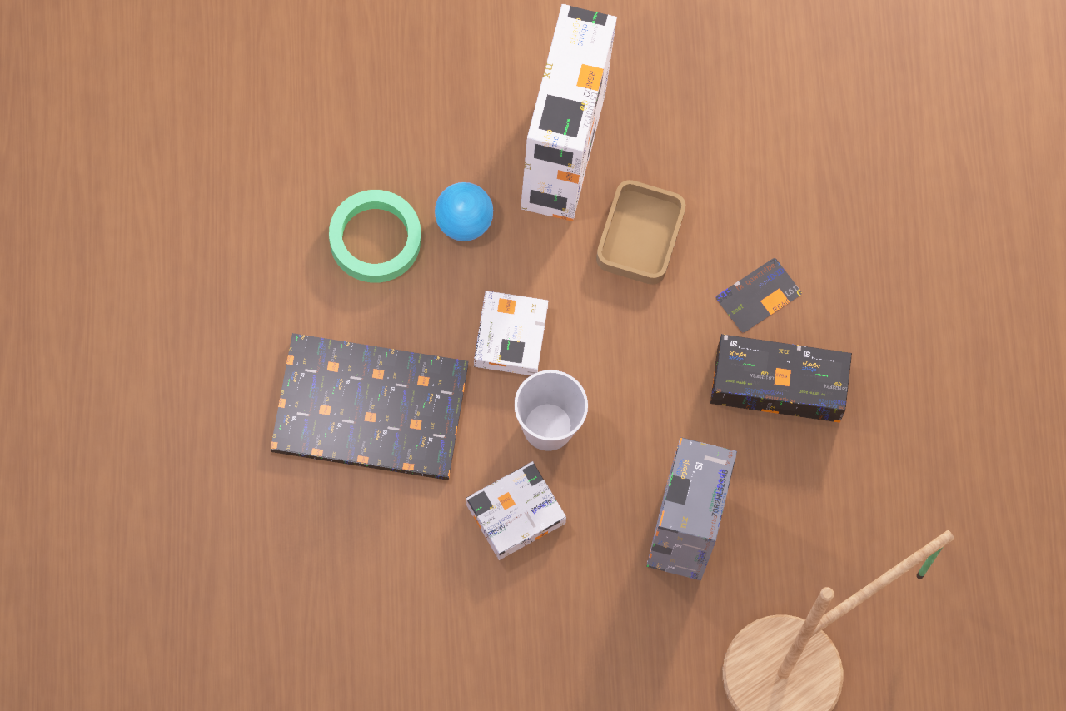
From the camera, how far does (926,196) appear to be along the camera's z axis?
11.353 feet

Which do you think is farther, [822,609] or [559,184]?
[559,184]

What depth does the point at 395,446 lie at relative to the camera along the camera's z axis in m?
3.329

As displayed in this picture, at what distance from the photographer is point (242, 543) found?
3.302 meters

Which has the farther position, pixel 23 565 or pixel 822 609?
pixel 23 565

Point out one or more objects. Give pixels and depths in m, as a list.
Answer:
- box (691, 509): 3.152 m
- ball (464, 211): 3.364 m

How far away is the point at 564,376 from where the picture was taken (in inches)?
129.61

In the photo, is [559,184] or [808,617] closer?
[808,617]

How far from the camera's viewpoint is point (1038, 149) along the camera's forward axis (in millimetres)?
3484

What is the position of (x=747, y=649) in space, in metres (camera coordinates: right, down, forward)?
(0.235, 0.323, 3.270)

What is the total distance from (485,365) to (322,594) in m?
0.318

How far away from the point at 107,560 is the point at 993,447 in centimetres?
100.0

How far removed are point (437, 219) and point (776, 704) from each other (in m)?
0.667

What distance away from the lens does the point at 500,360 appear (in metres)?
3.350

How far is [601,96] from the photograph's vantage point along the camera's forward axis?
338.8 cm

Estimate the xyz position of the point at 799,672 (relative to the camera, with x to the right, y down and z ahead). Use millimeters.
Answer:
(292, 347, 3265)

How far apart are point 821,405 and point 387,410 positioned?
1.592ft

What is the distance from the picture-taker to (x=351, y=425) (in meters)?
3.335
